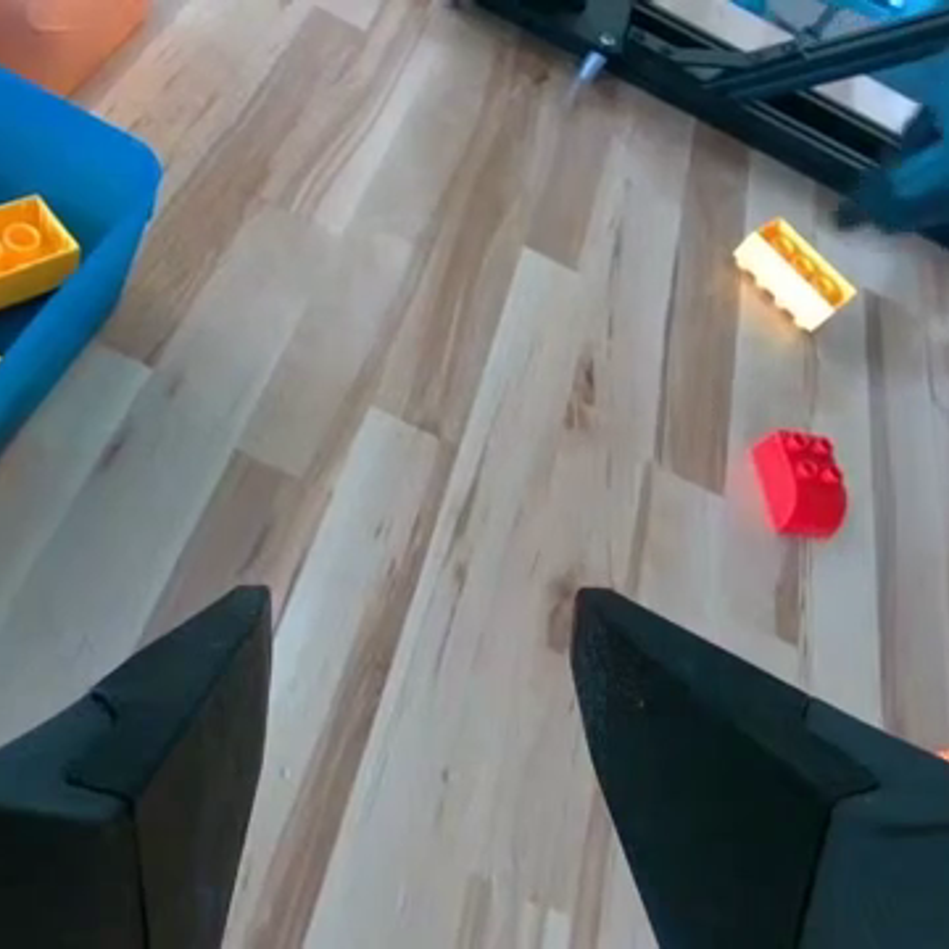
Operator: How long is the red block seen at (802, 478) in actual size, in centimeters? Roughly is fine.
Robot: 5
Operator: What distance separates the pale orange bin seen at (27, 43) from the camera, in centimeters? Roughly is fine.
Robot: 37
